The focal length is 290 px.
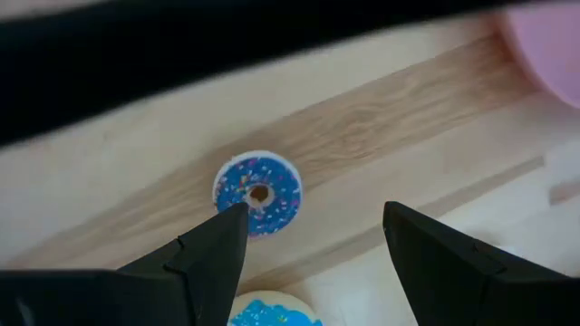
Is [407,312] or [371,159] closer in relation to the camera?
[371,159]

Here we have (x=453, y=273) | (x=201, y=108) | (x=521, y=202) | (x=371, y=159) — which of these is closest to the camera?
(x=453, y=273)

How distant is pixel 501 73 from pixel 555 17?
36 millimetres

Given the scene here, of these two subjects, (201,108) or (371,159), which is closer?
(201,108)

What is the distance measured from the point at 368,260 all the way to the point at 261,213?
0.301 feet

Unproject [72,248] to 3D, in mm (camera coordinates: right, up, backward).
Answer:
(-136, -51, -179)

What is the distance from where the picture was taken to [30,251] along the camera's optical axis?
0.577 ft

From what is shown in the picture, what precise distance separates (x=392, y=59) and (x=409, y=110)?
0.033 m

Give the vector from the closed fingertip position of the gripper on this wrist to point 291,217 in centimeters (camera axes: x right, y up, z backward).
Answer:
(-1.1, -1.1, -6.2)

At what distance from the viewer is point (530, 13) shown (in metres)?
0.161

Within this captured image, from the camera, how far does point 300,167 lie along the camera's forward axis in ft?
0.600

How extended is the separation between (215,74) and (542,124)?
0.708ft

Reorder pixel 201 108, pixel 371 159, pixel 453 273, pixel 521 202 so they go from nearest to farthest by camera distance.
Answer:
pixel 453 273 < pixel 201 108 < pixel 371 159 < pixel 521 202

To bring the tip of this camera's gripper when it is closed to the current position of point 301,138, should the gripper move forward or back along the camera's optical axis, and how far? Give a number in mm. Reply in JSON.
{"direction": "forward", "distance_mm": 68}

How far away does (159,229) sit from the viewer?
0.182 meters

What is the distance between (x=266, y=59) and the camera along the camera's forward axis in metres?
0.162

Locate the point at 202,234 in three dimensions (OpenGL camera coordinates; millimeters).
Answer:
(-24, -18, -77)

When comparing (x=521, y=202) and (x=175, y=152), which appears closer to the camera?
(x=175, y=152)

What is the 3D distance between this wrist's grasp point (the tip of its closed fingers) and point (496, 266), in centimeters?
5.9

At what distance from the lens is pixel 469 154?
0.642 feet

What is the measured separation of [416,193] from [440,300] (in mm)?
136

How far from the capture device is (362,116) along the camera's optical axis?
0.179 metres

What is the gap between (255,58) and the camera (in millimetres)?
161

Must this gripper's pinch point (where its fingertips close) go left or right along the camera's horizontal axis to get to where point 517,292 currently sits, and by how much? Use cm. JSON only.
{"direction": "right", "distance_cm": 2.9}

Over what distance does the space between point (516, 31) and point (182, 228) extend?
215 mm

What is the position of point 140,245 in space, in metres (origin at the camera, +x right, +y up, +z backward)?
(-0.096, -0.051, -0.184)

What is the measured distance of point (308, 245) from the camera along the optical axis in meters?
0.200
